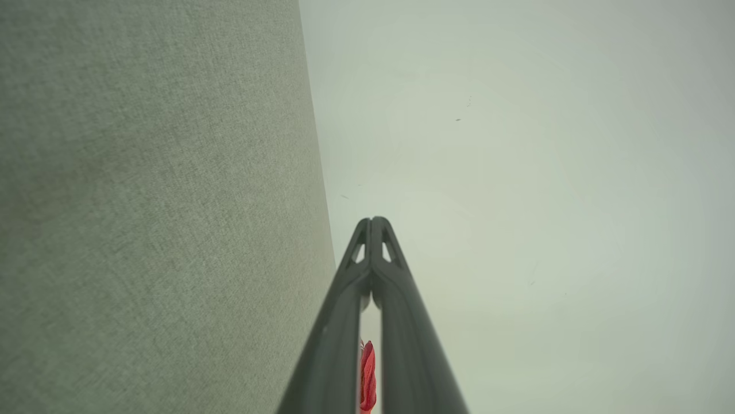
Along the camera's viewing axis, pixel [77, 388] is 11.4 centimeters out.
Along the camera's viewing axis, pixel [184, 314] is 17.2 centimeters out.
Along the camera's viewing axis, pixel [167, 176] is 15.9 centimeters out.
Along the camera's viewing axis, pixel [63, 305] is 10.9 centimeters out.
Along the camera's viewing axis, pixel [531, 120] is 45.7 centimeters out.
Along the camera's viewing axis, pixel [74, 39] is 10.8 centimeters out.
